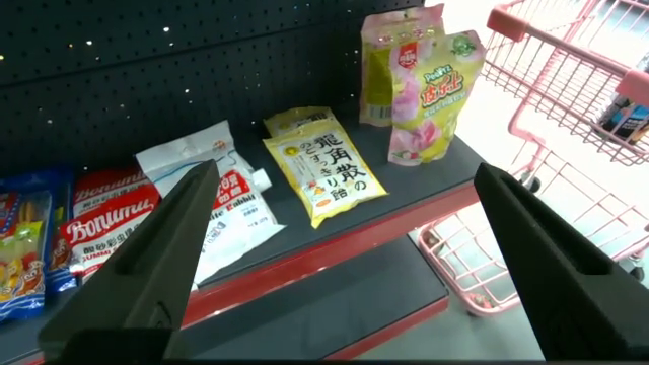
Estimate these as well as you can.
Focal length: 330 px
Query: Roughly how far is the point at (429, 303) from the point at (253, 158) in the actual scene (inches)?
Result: Somewhere around 22.1 in.
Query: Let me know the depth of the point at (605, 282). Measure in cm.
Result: It's 7.7 cm away.
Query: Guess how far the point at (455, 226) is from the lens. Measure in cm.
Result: The camera is 103.0 cm from the point at (455, 226).
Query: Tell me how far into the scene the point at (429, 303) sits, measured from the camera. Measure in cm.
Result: 81.4 cm.
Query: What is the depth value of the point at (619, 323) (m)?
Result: About 0.068 m from the camera.
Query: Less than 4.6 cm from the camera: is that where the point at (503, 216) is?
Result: No
